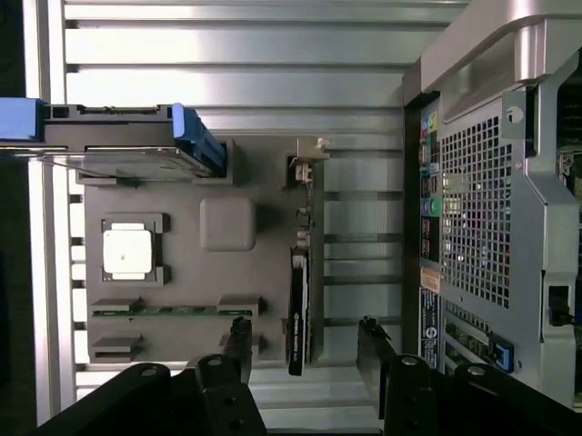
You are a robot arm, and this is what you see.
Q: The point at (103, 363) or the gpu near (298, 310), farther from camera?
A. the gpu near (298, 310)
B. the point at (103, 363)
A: B. the point at (103, 363)
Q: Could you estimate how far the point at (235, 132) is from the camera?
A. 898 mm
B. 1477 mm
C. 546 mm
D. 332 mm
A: D. 332 mm
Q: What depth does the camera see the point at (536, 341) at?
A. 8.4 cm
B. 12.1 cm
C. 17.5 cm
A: C. 17.5 cm
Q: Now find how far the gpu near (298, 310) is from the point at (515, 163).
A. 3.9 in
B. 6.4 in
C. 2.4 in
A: B. 6.4 in
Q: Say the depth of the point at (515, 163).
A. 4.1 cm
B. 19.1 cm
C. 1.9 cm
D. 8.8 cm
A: B. 19.1 cm
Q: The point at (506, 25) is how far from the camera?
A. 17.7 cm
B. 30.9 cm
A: A. 17.7 cm
